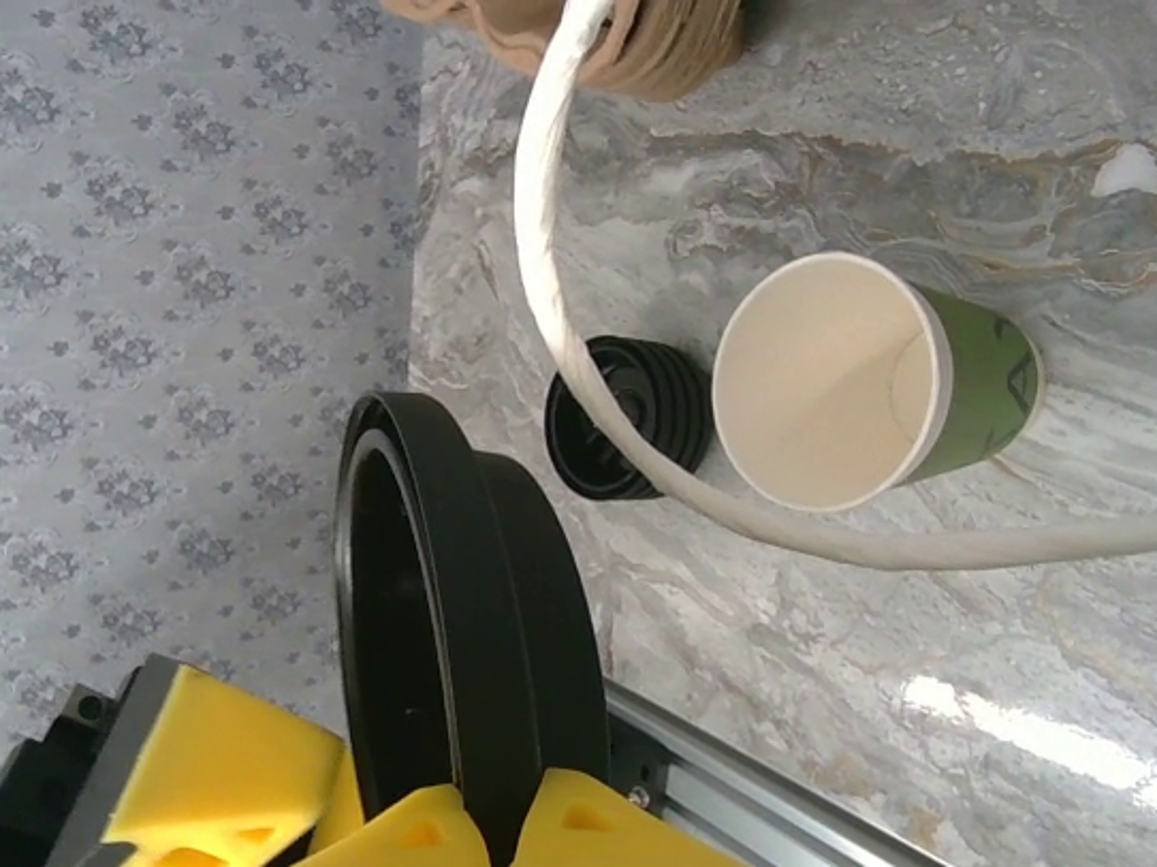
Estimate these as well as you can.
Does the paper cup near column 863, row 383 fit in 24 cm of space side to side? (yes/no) yes
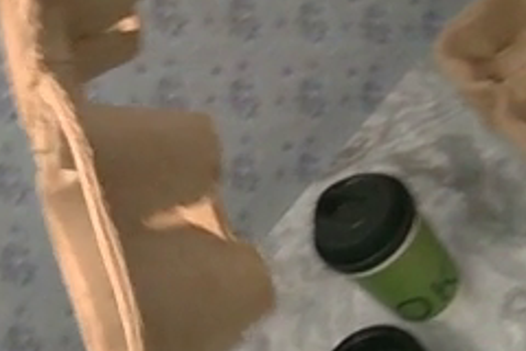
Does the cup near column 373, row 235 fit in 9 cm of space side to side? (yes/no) yes
